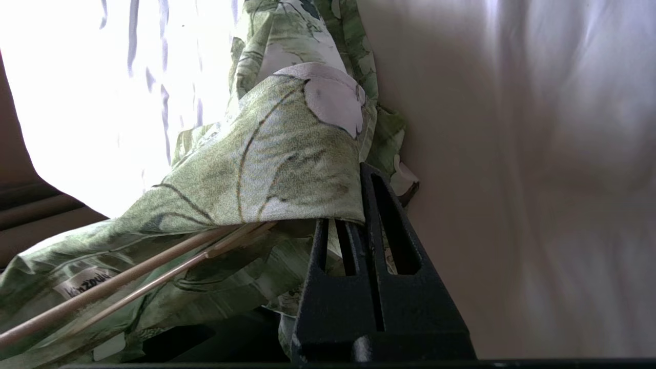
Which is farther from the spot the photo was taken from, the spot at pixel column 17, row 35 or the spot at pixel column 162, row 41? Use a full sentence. In this photo, of the spot at pixel column 17, row 35 and the spot at pixel column 162, row 41, the more distant one is the spot at pixel column 17, row 35.
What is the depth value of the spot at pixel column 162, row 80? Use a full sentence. The range from the camera to the spot at pixel column 162, row 80 is 436 millimeters.
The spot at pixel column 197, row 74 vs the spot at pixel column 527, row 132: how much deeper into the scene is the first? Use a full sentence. Compared with the spot at pixel column 527, row 132, the spot at pixel column 197, row 74 is farther from the lens by 163 millimeters.
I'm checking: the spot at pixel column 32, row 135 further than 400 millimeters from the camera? yes
